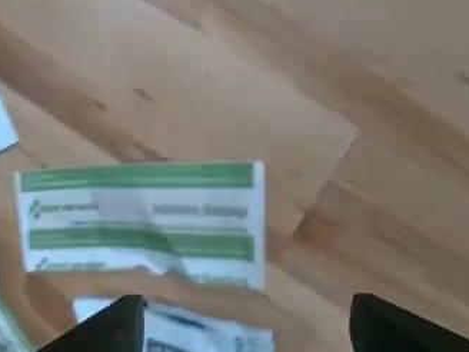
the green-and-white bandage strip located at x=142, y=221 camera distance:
14.2 centimetres
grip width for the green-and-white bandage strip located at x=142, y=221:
3.3 centimetres
